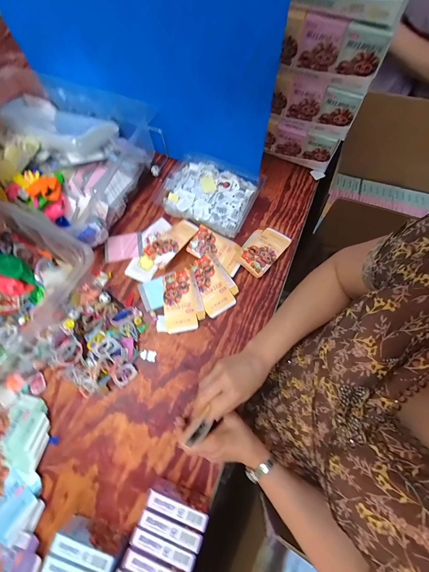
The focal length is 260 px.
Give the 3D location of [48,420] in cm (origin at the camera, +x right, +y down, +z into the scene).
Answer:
(-30.5, 24.6, 48.0)

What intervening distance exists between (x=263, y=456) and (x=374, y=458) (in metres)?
0.235

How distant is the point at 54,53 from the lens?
59.4 cm

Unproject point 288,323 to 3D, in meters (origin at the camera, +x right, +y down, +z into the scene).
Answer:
(0.117, 0.059, 0.414)

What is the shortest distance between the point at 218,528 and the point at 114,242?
0.871 meters

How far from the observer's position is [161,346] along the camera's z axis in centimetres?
52.6

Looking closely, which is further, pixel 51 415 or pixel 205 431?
pixel 51 415

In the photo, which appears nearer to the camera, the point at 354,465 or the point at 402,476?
the point at 402,476

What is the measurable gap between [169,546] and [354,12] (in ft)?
2.691

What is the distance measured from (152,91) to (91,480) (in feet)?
2.641

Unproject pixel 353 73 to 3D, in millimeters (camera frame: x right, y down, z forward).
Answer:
(241, -368, 453)

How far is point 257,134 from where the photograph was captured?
0.555 m

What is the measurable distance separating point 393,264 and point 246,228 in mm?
364

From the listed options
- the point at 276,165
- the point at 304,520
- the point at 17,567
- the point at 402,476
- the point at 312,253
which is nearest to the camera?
the point at 402,476

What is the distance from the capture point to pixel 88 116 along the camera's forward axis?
66.1cm

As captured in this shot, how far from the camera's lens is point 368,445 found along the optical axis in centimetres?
22.9

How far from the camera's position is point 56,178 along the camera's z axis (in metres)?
0.566

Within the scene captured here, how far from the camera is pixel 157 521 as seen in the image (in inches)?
14.96

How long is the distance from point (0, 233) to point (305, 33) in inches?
26.74

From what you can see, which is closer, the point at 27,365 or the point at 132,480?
the point at 132,480

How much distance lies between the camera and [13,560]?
0.412 meters

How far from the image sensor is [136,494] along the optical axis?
445 millimetres

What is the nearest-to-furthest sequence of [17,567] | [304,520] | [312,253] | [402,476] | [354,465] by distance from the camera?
[402,476]
[354,465]
[304,520]
[17,567]
[312,253]
